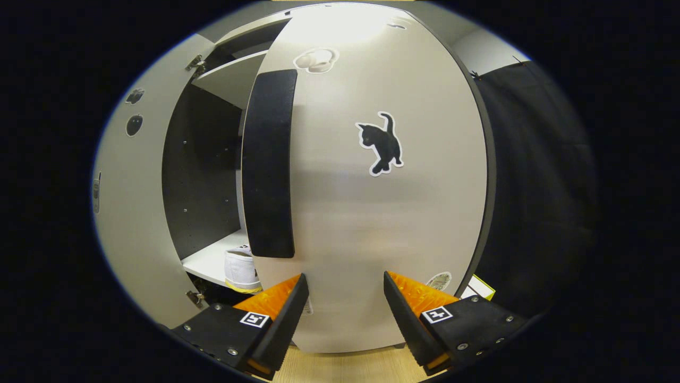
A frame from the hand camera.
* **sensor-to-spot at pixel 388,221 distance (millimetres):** 135
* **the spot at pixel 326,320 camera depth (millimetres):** 151
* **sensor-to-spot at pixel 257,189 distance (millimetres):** 101
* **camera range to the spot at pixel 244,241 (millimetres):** 393
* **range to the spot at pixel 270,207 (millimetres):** 104
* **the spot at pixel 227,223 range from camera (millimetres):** 416
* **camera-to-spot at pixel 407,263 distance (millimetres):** 144
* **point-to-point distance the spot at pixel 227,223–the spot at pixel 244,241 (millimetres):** 92
